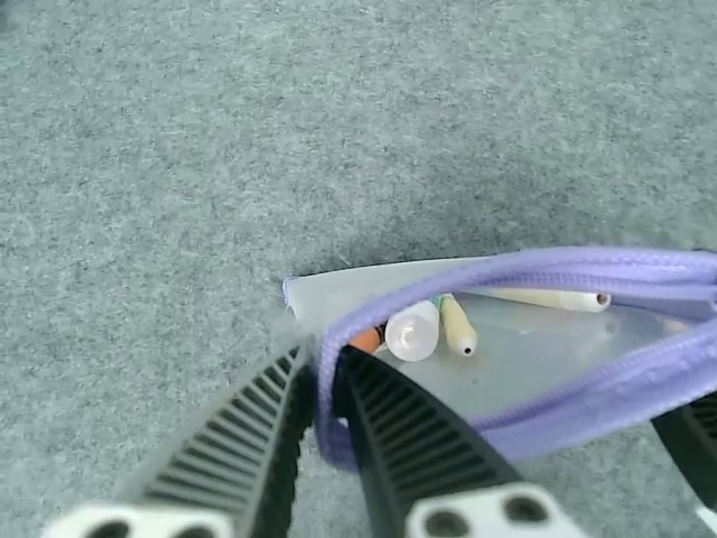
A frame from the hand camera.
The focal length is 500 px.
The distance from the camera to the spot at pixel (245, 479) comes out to 8.4 centimetres.
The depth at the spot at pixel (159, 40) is 35.9 centimetres.
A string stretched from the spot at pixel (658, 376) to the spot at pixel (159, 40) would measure 37.0 centimetres.
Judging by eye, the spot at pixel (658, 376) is 11.5 centimetres from the camera.
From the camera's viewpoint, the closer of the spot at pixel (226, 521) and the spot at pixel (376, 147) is the spot at pixel (226, 521).
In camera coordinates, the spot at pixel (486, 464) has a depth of 8.4 centimetres.
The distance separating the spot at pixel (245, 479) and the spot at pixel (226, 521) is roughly 1.2 centimetres.
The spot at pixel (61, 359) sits 30.3 centimetres from the camera.
